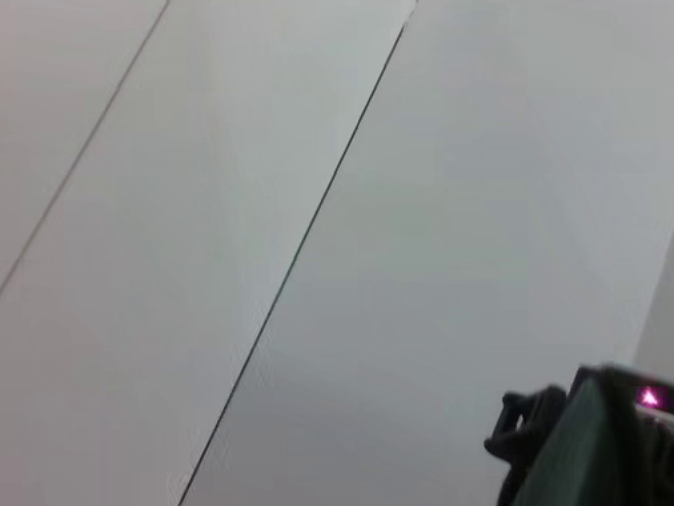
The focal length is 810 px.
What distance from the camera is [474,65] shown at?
1065 millimetres

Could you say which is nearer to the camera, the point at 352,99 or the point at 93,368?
the point at 93,368

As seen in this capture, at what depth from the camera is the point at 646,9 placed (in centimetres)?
105.9

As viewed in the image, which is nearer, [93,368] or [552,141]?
[93,368]

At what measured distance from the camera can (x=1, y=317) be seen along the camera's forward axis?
0.583 metres

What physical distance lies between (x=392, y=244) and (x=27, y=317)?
1.555 ft

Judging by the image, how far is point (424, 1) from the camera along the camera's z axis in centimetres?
112.0

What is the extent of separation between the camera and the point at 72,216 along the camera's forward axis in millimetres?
621

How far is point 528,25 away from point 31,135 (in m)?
0.728

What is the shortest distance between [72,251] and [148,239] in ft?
0.305

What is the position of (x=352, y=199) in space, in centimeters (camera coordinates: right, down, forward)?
(1.9, -6.7, 100.3)

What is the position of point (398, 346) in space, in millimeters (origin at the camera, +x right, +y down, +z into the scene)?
(70, 107, 921)

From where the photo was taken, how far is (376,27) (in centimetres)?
105.2

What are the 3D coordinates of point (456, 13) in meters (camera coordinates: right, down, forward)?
(0.163, -0.327, 1.104)

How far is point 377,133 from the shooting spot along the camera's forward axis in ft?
3.408

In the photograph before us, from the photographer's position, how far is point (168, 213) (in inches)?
28.88

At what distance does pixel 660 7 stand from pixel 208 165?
657mm

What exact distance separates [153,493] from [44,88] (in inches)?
17.26

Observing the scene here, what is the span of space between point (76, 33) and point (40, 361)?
0.248 m

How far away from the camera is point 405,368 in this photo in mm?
910
